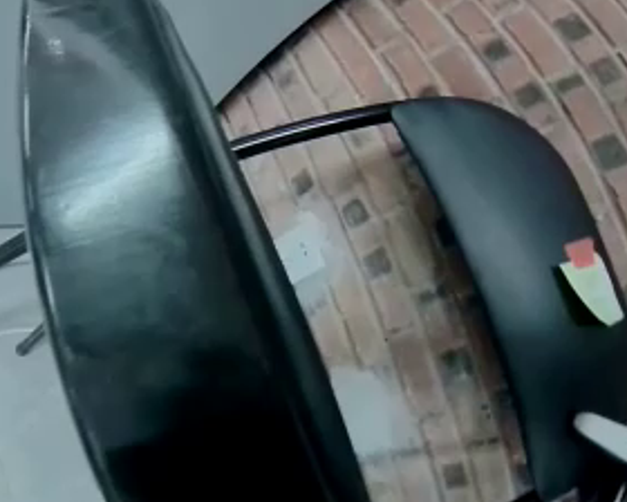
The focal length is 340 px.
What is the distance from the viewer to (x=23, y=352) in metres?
0.472

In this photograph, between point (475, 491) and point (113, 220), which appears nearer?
point (113, 220)

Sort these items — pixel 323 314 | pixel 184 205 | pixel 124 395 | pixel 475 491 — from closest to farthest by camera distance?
pixel 124 395
pixel 184 205
pixel 475 491
pixel 323 314

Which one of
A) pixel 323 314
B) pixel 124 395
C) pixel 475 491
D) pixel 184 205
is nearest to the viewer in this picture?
pixel 124 395

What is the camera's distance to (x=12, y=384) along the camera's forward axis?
0.432 m

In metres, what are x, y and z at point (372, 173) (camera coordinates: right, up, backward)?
(0.083, 0.110, -0.501)

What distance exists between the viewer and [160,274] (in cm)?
8.7

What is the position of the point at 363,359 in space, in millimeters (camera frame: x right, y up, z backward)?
(77, -157, -484)

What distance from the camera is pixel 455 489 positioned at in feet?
1.232

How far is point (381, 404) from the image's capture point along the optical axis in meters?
0.459

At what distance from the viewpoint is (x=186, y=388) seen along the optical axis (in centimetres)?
7.6

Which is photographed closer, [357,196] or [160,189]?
[160,189]

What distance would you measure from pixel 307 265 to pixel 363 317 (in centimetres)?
12.7

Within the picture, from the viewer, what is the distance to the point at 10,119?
420 millimetres

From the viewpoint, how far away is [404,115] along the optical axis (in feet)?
1.293

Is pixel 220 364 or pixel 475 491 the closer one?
pixel 220 364

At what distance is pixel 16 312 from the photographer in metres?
0.504

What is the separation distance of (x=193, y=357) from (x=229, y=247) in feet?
0.104

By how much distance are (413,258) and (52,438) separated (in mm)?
662

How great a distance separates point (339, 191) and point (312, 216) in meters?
0.058

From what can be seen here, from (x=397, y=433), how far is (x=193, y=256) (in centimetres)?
46.1

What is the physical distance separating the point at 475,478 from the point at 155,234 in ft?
1.592

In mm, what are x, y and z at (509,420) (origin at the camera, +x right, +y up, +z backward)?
(253, -193, -360)
